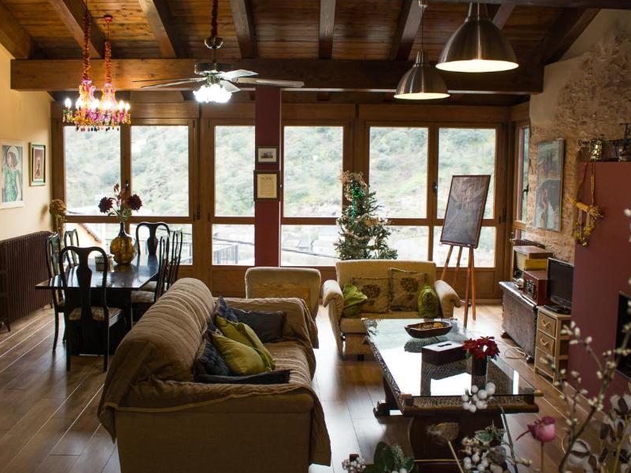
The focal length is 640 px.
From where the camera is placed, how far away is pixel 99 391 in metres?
5.02

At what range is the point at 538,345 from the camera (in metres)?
5.70

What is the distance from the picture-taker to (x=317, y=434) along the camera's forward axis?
123 inches

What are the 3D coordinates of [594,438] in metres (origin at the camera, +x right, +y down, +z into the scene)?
(1.84, 1.33, 4.26)

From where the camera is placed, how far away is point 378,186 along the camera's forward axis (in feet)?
28.2

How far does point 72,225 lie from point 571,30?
6554 millimetres

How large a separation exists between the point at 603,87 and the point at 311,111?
3.79 m

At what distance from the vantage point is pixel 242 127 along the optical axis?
27.9 ft

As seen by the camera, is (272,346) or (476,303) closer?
(272,346)

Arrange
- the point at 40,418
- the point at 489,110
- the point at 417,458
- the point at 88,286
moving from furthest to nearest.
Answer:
1. the point at 489,110
2. the point at 88,286
3. the point at 40,418
4. the point at 417,458

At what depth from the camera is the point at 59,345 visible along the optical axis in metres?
6.29

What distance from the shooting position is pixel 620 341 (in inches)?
177

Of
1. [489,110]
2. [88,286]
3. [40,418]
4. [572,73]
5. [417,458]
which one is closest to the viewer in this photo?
[417,458]

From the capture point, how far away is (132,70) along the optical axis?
23.6ft

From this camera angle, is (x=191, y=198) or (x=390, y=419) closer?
(x=390, y=419)

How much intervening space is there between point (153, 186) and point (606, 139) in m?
5.57

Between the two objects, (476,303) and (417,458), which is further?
(476,303)

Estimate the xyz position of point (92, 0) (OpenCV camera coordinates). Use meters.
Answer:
(-2.32, -2.46, 6.59)

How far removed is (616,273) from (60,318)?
584 cm

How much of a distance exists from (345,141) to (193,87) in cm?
287

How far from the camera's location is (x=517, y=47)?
7165 millimetres

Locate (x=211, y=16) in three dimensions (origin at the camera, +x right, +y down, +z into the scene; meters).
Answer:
(-1.11, -2.35, 6.78)

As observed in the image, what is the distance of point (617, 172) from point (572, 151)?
1952 millimetres
